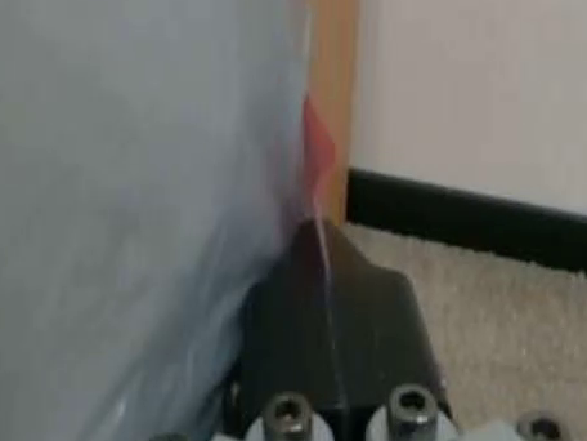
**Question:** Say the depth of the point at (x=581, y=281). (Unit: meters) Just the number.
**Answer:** 0.749

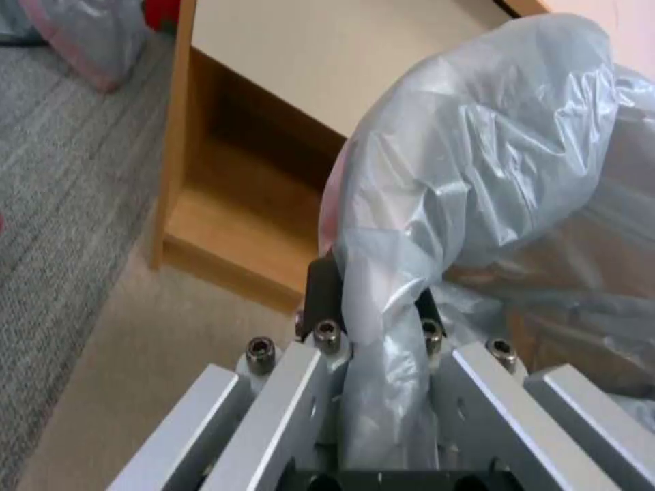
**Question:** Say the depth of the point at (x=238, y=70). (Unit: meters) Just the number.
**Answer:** 0.322

